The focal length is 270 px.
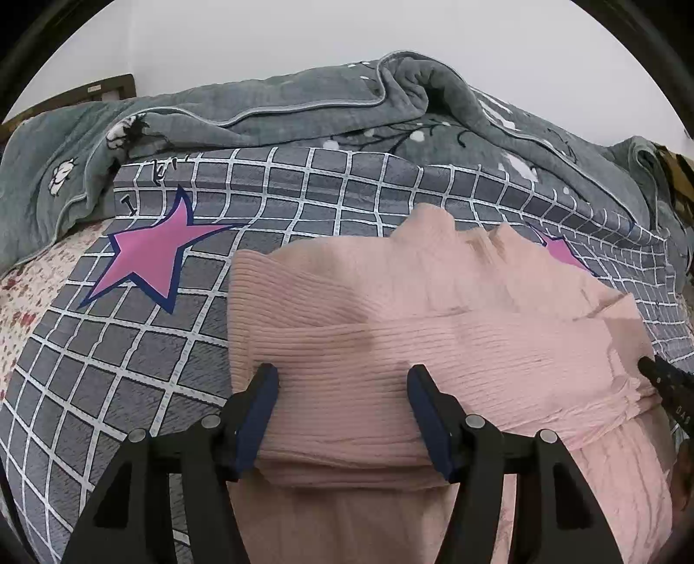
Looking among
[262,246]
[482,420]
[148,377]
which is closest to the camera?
[482,420]

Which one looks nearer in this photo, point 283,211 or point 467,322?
point 467,322

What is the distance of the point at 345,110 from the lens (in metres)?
0.278

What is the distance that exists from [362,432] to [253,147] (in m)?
0.321

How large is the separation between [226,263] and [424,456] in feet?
0.627

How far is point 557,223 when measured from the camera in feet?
0.977

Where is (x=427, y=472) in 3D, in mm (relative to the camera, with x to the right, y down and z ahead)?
(34, 68, 87)

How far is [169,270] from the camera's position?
0.620ft

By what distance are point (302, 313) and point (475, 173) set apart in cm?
28.1

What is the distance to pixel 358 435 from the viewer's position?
0.096 m

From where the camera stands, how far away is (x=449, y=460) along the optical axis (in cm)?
6.3

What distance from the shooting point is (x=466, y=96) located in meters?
0.258

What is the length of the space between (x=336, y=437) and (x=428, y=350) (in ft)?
0.205

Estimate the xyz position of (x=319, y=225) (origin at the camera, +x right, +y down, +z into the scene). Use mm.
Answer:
(-22, -73, 248)

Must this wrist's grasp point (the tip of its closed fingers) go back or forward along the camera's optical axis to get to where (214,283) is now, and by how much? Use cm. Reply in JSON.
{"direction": "forward", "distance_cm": 5.3}

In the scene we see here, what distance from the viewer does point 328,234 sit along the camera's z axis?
0.778ft

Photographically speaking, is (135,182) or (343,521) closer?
(343,521)

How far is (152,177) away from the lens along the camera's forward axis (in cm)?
23.1

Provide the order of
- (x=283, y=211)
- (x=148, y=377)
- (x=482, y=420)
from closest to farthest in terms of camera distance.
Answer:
(x=482, y=420)
(x=148, y=377)
(x=283, y=211)

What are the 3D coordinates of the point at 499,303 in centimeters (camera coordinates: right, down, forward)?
(11.9, 0.1, 17.8)

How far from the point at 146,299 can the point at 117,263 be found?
8.4cm

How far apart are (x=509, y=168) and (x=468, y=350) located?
11.95 inches

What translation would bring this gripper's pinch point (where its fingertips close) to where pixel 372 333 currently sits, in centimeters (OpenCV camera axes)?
(1.5, -1.8, 0.4)

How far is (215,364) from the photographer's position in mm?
139

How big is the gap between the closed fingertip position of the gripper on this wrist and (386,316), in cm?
4.9

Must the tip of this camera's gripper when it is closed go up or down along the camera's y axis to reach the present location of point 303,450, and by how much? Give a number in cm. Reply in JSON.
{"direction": "down", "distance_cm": 2.3}

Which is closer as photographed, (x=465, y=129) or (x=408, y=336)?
(x=408, y=336)
